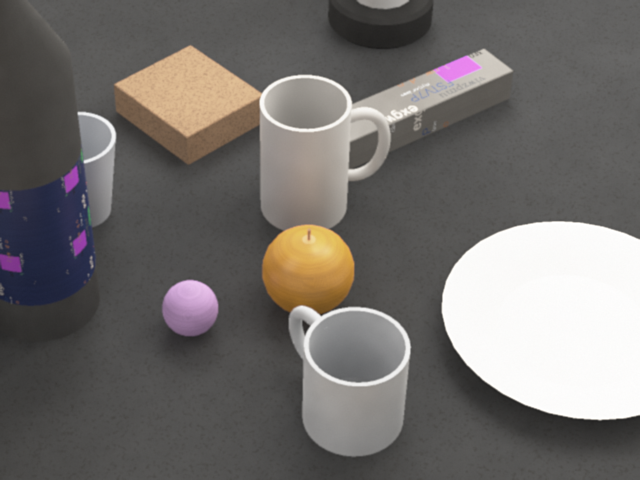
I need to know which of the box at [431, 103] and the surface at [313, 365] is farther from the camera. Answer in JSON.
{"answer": "box at [431, 103]"}
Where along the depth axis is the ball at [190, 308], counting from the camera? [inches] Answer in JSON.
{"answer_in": 41.5}
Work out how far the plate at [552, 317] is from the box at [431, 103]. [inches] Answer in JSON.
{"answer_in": 9.9}
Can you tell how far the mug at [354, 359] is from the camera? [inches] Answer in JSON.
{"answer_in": 40.9}
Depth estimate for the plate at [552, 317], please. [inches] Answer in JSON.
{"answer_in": 43.4}
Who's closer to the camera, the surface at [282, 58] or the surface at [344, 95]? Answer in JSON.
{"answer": "surface at [344, 95]"}
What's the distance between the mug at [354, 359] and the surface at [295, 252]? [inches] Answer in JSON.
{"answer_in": 3.7}
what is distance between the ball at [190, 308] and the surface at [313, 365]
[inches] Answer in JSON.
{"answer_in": 5.3}
